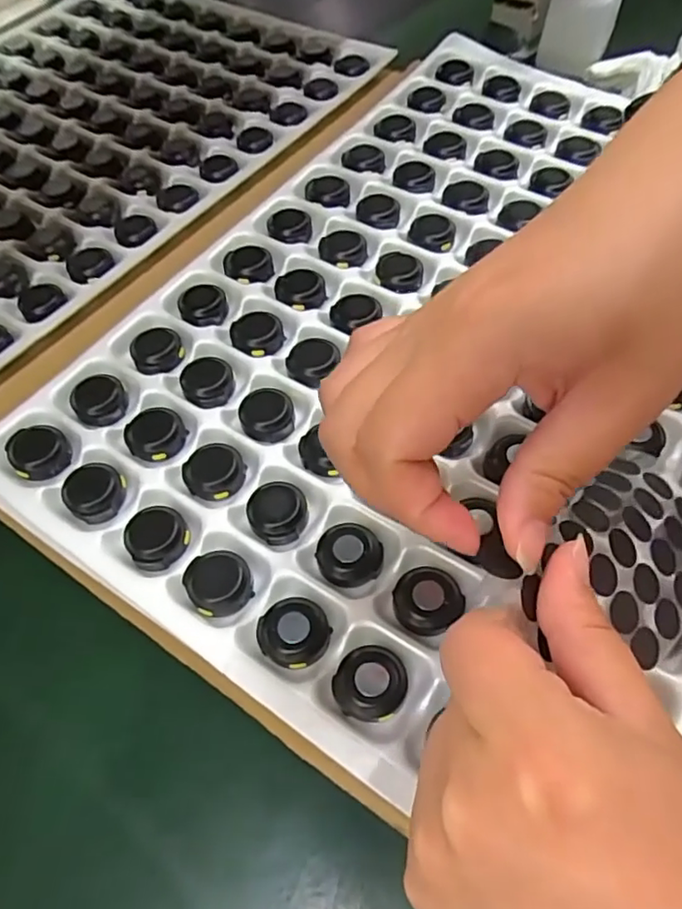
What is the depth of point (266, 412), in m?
0.317
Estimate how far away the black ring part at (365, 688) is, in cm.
24.9
